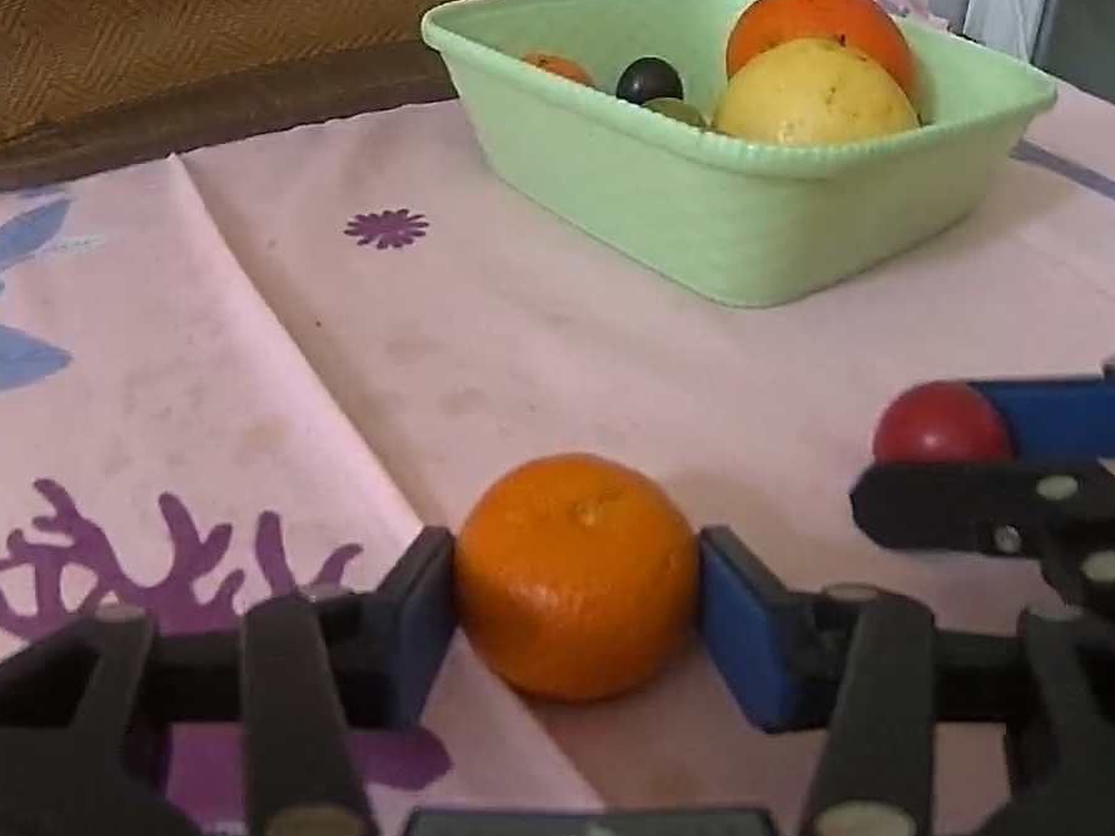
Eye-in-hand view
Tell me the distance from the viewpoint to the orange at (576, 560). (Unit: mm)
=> I'd say 133 millimeters.
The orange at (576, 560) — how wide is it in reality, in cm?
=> That'd be about 3.7 centimeters.
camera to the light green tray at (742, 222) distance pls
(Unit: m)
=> 0.226 meters or so.
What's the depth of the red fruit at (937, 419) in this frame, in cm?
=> Estimated at 18.1 centimeters.
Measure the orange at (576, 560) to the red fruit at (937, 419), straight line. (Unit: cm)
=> Around 8.9 centimeters, point to point.
